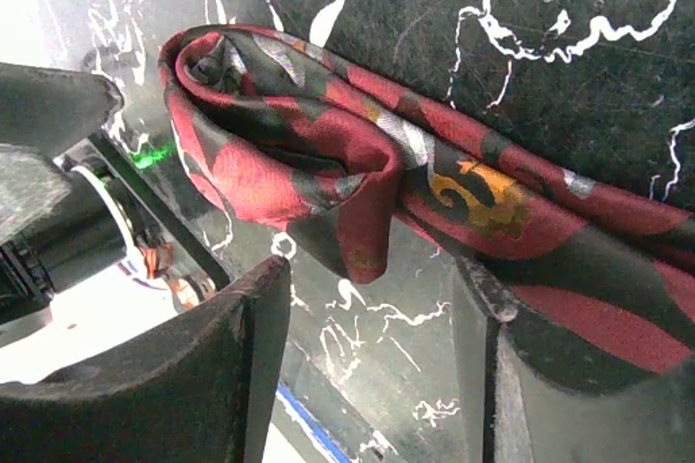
With a tolerance of 0.8 cm, is the gripper pointed at the limp red-and-black patterned fabric necktie near <319, 149>? no
Tool tip moves 1.4 cm along its heading. Still short of the limp red-and-black patterned fabric necktie near <319, 149> afterwards? yes
